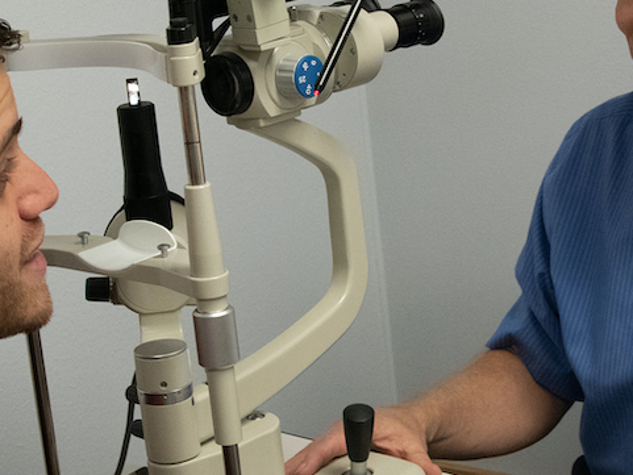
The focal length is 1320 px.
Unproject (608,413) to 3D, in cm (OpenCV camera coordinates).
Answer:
(39, 23, 176)

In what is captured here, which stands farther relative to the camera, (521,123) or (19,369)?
(521,123)

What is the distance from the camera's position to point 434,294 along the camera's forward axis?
2693 mm

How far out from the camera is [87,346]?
2139 millimetres

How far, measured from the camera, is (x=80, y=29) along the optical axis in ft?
6.80

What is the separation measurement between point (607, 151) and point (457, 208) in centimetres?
80

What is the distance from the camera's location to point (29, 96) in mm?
1994

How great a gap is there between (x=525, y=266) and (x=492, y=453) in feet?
0.88

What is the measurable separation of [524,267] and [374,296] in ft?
2.90

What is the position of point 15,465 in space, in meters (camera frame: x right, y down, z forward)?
(-0.47, 0.35, 2.01)

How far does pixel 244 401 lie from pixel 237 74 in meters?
0.31

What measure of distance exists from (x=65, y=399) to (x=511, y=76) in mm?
1004

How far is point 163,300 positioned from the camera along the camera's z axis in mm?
1312

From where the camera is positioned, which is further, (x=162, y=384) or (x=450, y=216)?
(x=450, y=216)

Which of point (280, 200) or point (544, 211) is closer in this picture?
point (544, 211)

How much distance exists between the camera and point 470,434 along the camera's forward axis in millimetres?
1822

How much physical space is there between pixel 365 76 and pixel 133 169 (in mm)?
260

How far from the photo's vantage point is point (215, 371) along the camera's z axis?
3.70 ft

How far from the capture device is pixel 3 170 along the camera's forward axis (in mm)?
1116

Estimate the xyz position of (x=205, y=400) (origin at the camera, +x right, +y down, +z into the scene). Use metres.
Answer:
(-0.11, 0.16, 1.30)

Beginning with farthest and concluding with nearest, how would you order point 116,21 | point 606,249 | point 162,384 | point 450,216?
point 450,216 > point 116,21 > point 606,249 > point 162,384

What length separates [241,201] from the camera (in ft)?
7.85

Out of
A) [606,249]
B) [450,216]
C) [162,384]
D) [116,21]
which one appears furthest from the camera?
[450,216]
